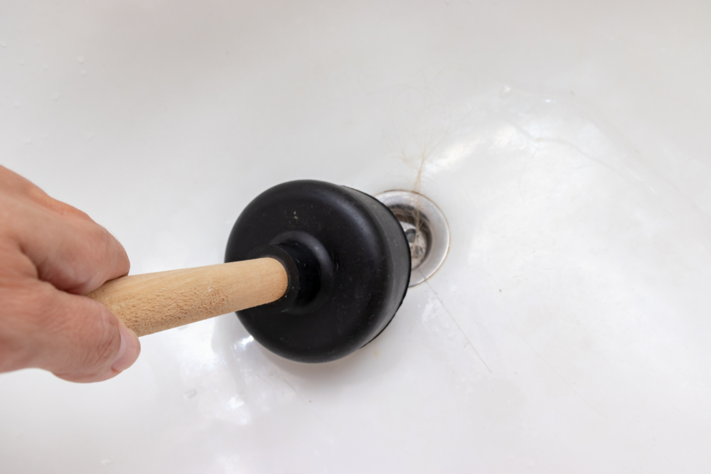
Operator: Please work out how wide the black rubber plunger cup is. Give it in millimeters. Answer in a sentence.
Robot: The real-world width of the black rubber plunger cup is close to 108 millimeters.
Operator: Looking at this photo, what's the depth of the black rubber plunger cup (millimeters)? Answer in a sentence.
Robot: In camera coordinates, the black rubber plunger cup has a depth of 296 millimeters.
Operator: How much distance separates the camera from the chrome drain ring (millimeters)? Answer in a sentence.
Robot: The camera's distance to the chrome drain ring comes out to 402 millimeters.
